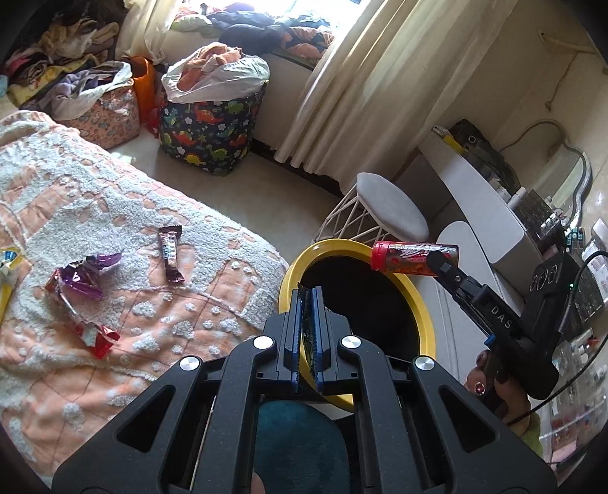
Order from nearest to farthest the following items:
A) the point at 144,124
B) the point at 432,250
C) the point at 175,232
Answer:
the point at 432,250, the point at 175,232, the point at 144,124

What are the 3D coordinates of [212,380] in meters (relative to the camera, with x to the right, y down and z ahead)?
(-0.029, 0.043, 0.063)

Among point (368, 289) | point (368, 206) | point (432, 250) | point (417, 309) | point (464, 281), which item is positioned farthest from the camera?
point (368, 206)

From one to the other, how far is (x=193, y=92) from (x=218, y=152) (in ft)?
1.103

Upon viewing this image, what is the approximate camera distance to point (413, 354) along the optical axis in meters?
0.332

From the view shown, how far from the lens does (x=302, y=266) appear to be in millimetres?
306

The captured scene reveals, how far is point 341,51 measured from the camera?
800 millimetres

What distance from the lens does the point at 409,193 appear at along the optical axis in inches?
53.25

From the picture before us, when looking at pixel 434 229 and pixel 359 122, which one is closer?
pixel 359 122

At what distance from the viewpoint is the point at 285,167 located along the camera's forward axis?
142.9 cm

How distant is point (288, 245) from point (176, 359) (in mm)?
902

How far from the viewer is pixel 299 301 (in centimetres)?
11.2

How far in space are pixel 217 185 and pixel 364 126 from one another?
83.5 centimetres

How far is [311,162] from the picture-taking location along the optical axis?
126.7 cm

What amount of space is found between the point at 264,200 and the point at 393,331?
95.5cm

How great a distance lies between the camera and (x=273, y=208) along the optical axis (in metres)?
1.179

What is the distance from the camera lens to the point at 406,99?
0.915 meters

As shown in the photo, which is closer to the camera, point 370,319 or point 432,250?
point 432,250

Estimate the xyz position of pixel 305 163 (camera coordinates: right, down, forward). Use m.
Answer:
(0.010, -0.474, 1.285)

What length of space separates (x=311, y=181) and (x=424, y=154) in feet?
2.369

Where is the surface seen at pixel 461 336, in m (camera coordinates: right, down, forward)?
(0.413, 0.237, 0.482)

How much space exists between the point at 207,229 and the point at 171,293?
10.6cm

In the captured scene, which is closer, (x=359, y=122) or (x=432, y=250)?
(x=432, y=250)
